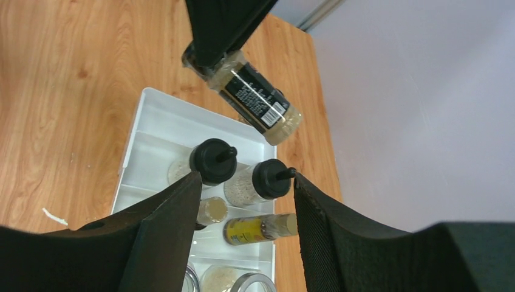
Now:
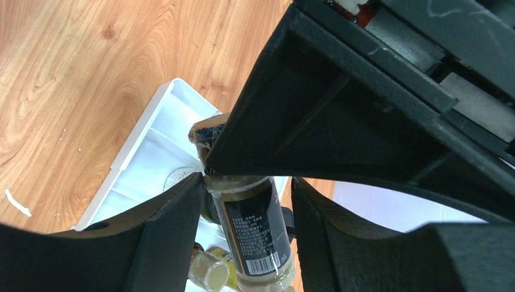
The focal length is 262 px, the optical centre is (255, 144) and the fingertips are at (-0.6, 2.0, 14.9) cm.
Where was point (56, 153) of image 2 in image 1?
[72, 173]
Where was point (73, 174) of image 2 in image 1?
[90, 186]
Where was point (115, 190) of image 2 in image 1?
[125, 191]
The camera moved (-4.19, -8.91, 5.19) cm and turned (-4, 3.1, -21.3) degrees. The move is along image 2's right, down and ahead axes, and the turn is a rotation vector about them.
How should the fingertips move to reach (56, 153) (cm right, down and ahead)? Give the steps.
Match in image 1: (72, 173)
Lens distortion: small
Without the rotation = (72, 173) rotated by (4, -3.1, 21.3) degrees = (55, 82)
Disparity in y = 82 − 153 = -71 px
Pixels from centre = 82 − 144 = -62 px
Depth = (focal length × move down − pixels from centre × move ahead) / disparity = (262 × (-8.91) − (-62) × 5.19) / (-71) = (-2334.42 − (-321.78)) / (-71) = -2012.64 / (-71) = 28.3 cm
Right of the camera ≈ -21.7 cm
Down from the camera ≈ 1.0 cm
From the fingertips = (right, down, depth) − fingertips = (-21.7, 1.0, 28.3) − (-0.6, 2.0, 14.9) = (-21.1, -1.0, 13.4) cm
Would the fingertips close on that exact spot? no
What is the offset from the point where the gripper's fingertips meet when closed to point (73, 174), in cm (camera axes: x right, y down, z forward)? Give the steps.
Match in image 1: (90, 186)
Lens distortion: small
Without the rotation = (90, 186) rotated by (4, -3.1, 21.3) degrees = (69, 102)
Disparity in y = 102 − 174 = -72 px
Pixels from centre = 102 − 144 = -42 px
Depth = (focal length × move down − pixels from centre × move ahead) / disparity = (262 × (-8.91) − (-42) × 5.19) / (-72) = (-2334.42 − (-217.98)) / (-72) = -2116.44 / (-72) = 29.4 cm
Right of the camera ≈ -20.6 cm
Down from the camera ≈ 3.5 cm
From the fingertips = (right, down, depth) − fingertips = (-20.6, 3.5, 29.4) − (-0.6, 2.0, 14.9) = (-20.0, 1.5, 14.5) cm
Would the fingertips close on that exact spot? no
